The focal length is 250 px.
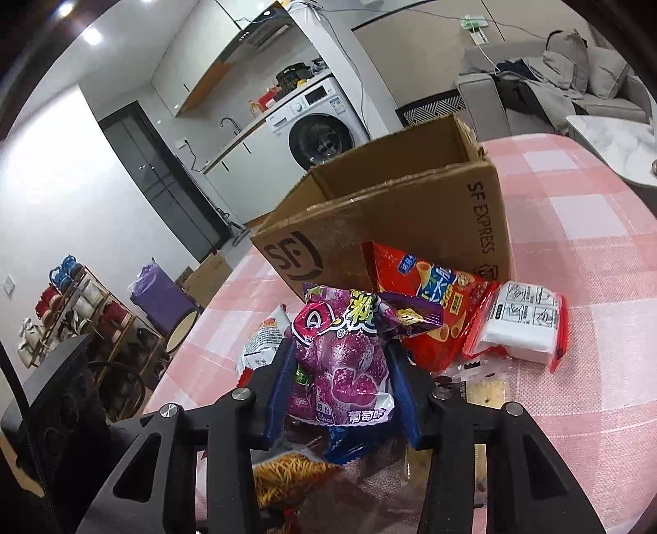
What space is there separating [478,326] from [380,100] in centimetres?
182.5

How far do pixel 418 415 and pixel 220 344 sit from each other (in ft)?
1.10

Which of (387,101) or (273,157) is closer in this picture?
(387,101)

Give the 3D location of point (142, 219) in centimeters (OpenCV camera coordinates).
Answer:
(-142.6, -46.9, 136.3)

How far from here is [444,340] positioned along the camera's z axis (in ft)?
0.48

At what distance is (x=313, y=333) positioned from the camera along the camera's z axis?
0.12 metres

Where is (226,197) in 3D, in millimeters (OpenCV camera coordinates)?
(-1282, -981, 2533)

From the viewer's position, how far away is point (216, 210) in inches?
99.77

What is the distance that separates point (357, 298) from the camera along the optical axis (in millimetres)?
118

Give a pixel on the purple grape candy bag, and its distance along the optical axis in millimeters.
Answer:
(341, 361), 103 millimeters

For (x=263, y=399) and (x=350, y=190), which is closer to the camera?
(x=263, y=399)

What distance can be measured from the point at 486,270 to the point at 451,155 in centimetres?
16.0

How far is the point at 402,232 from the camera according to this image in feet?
0.52

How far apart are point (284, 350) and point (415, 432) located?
0.06 meters

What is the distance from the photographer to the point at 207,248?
2.51 m

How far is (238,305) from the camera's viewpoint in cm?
38.9

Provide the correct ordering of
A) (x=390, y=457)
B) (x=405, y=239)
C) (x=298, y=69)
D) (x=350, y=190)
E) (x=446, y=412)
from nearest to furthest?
(x=446, y=412) → (x=390, y=457) → (x=405, y=239) → (x=350, y=190) → (x=298, y=69)

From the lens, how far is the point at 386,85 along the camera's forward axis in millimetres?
1522
